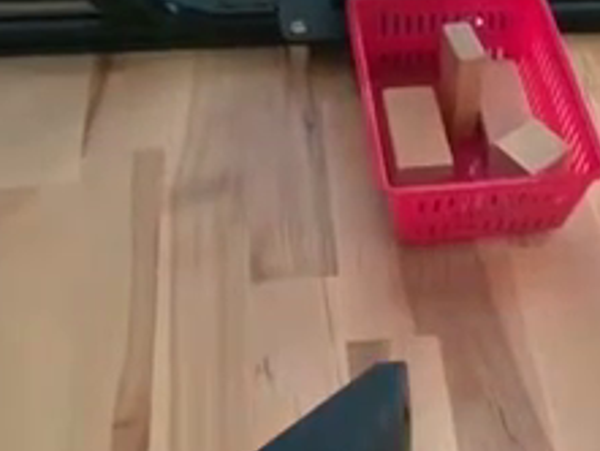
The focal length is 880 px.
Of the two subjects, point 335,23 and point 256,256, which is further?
point 335,23

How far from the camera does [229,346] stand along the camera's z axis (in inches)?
16.96

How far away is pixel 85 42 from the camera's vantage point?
56.8 cm

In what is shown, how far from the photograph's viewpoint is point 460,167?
485 millimetres

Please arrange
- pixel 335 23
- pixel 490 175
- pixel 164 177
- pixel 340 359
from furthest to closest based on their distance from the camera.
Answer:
1. pixel 335 23
2. pixel 164 177
3. pixel 490 175
4. pixel 340 359

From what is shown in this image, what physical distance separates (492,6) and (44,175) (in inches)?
10.42

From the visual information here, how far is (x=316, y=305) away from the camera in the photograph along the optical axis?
1.451 ft

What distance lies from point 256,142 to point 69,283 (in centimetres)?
12.7

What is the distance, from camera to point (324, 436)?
85 millimetres

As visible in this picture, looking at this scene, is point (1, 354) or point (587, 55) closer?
point (1, 354)

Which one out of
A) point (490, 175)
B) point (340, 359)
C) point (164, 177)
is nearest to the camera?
point (340, 359)

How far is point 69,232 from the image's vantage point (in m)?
0.483

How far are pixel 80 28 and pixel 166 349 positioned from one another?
0.229 metres

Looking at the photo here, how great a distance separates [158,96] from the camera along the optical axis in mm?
545

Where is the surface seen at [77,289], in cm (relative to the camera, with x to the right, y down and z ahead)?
(-10.4, 3.1, 45.9)

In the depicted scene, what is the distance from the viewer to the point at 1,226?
488 millimetres

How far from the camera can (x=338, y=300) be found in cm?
44.4

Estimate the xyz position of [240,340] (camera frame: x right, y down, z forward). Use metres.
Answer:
(-0.026, 0.055, 0.433)

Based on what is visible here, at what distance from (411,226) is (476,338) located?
66 millimetres

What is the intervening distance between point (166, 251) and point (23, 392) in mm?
95

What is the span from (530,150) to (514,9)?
0.114 meters

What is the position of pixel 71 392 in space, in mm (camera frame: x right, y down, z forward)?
(-98, 75, 422)

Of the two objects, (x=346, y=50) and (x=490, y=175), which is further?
(x=346, y=50)
